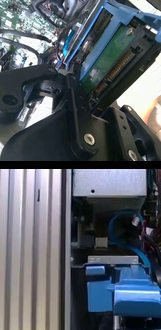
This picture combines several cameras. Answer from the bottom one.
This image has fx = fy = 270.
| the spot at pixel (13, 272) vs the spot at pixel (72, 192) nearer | spot at pixel (72, 192) |
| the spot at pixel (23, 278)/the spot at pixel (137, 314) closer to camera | spot at pixel (137, 314) |
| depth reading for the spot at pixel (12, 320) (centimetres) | 39.7 |
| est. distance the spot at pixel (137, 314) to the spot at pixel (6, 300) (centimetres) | 32.1 |
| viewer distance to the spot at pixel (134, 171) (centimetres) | 21.7 |
